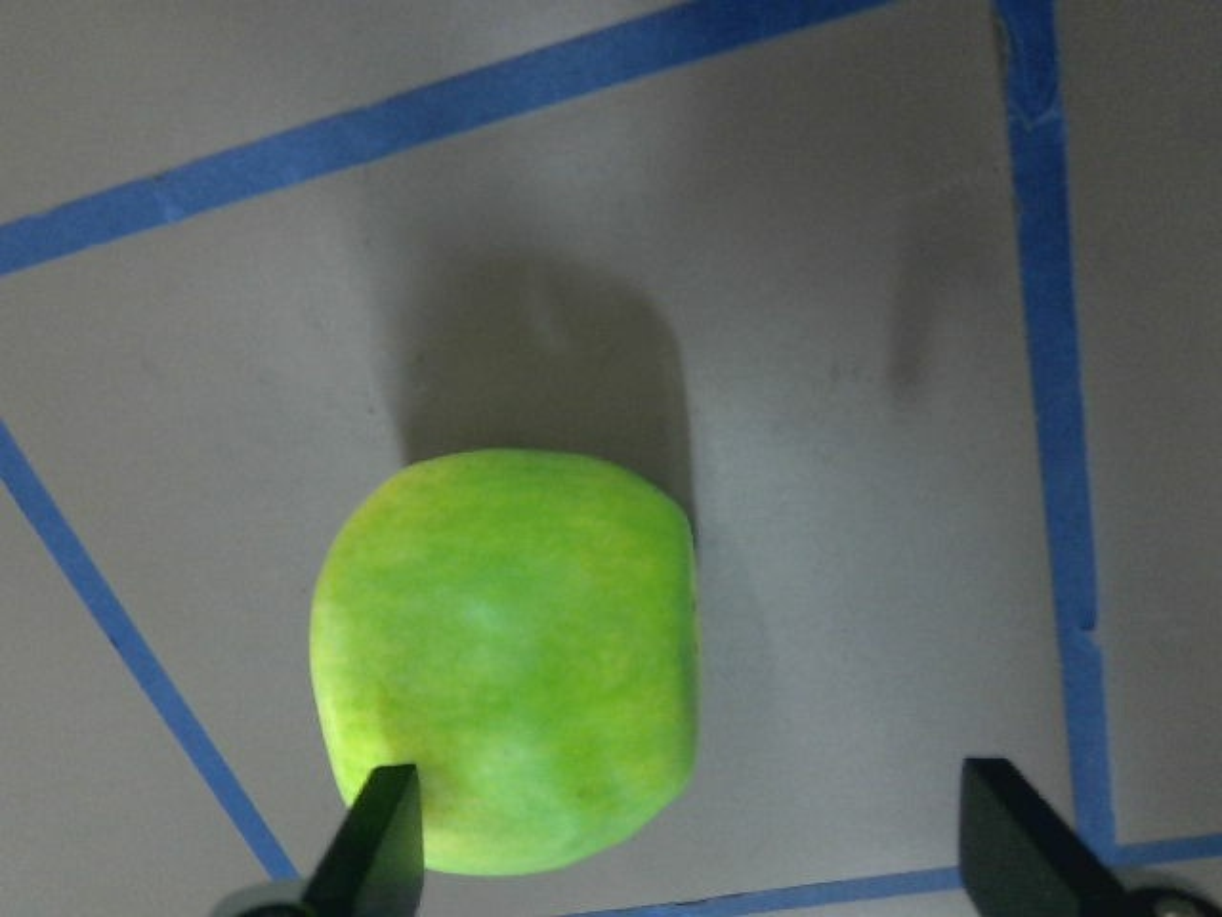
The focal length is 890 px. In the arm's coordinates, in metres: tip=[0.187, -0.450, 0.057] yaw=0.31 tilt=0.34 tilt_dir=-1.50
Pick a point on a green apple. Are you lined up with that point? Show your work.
Green apple: pixel (503, 625)
Going straight down, the gripper lands at: (686, 718)
Error right in the image ≈ -0.033 m
Error up in the image ≈ 0.025 m
Image right, in the arm's axes = (cos(yaw), sin(yaw)) = (cos(0.31), sin(0.31)) = (0.952, 0.305)
Image up, in the arm's axes = (-sin(yaw), cos(yaw)) = (-0.305, 0.952)
Move = error right × image right + error up × image up = -0.033 × (0.952, 0.305) + 0.025 × (-0.305, 0.952) = (-0.039, 0.014) m
New position = tip + move = (0.187, -0.450) + (-0.039, 0.014) = (0.148, -0.436) m
Length of the move = √((-0.039)² + 0.014²) = 0.041 m
Lined up (within 0.02 m)? 0.041 ≥ 0.02, so no
